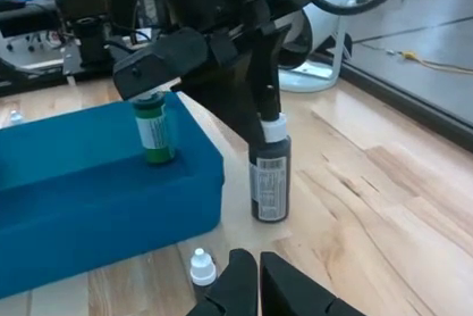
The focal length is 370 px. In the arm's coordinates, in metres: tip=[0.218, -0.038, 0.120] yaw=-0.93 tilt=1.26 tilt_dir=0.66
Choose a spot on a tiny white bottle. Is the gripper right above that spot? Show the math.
Tiny white bottle: pixel (203, 271)
Spot straight below the gripper: below the picture
Offset right in the picture: about -0.029 m
Offset up in the picture: about 0.093 m
Picture right, in the arm's axes = (cos(yaw), sin(yaw)) = (cos(-0.93), sin(-0.93)) = (0.598, -0.802)
Picture up, in the arm's axes = (-sin(yaw), cos(yaw)) = (0.802, 0.598)
Move = offset right * picture right + offset up * picture up = -0.029 * (0.598, -0.802) + 0.093 * (0.802, 0.598) = (0.057, 0.079) m
Goal = tip + move = (0.218, -0.038) + (0.057, 0.079) = (0.275, 0.041) m
Length of the move = sqrt(0.057^2 + 0.079^2) = 0.097 m
Lined up (within 0.02 m)? 0.097 >= 0.02, so no
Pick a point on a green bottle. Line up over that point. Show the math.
Green bottle: pixel (148, 106)
Spot straight below the gripper: below the picture
Offset right in the picture: about -0.092 m
Offset up in the picture: about 0.286 m
Picture right, in the arm's axes = (cos(yaw), sin(yaw)) = (cos(-0.93), sin(-0.93)) = (0.598, -0.802)
Picture up, in the arm's axes = (-sin(yaw), cos(yaw)) = (0.802, 0.598)
Move = offset right * picture right + offset up * picture up = -0.092 * (0.598, -0.802) + 0.286 * (0.802, 0.598) = (0.174, 0.245) m
Goal = tip + move = (0.218, -0.038) + (0.174, 0.245) = (0.392, 0.207) m
Length of the move = sqrt(0.174^2 + 0.245^2) = 0.301 m
Lined up to begin with (within 0.02 m)? 0.301 >= 0.02, so no
